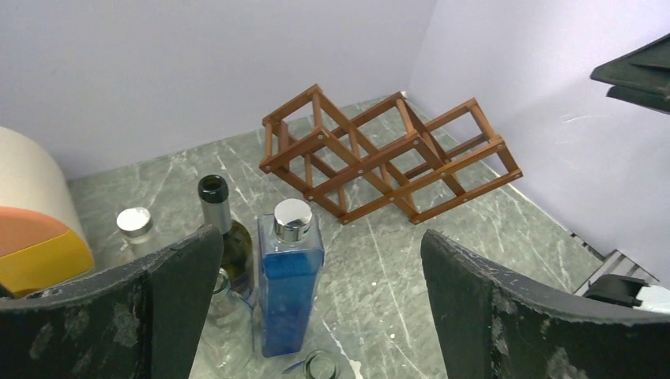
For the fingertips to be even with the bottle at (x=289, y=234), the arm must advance 8 cm.
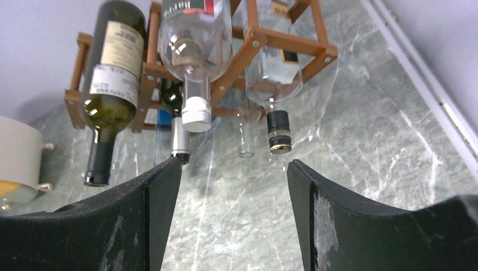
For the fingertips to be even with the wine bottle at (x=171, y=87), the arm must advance 22 cm.
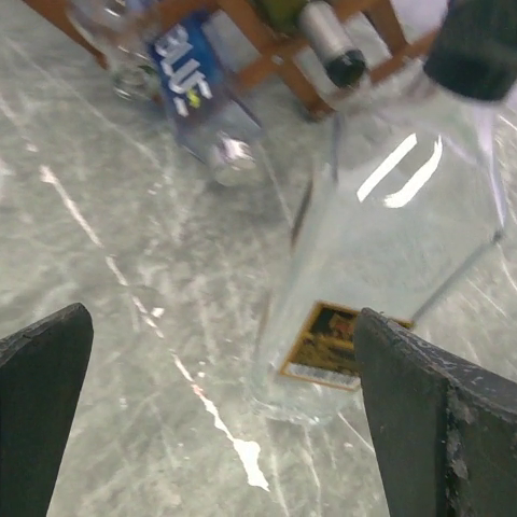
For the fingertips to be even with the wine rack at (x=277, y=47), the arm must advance 34 cm.
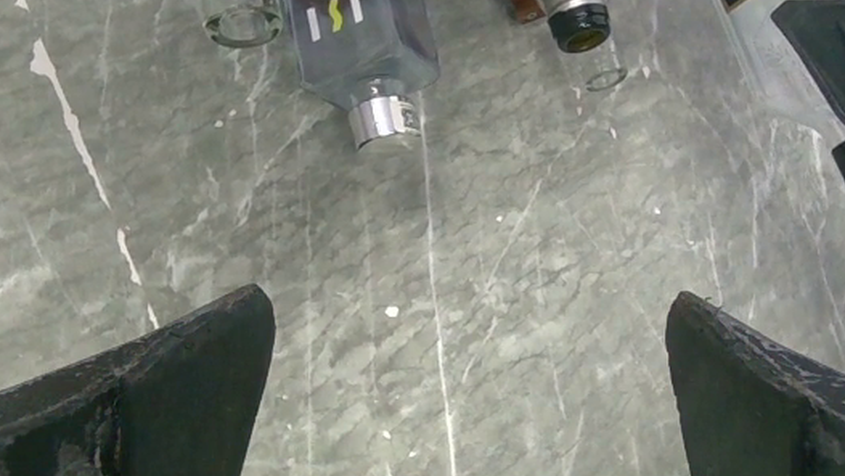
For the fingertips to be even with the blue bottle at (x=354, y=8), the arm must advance 22 cm.
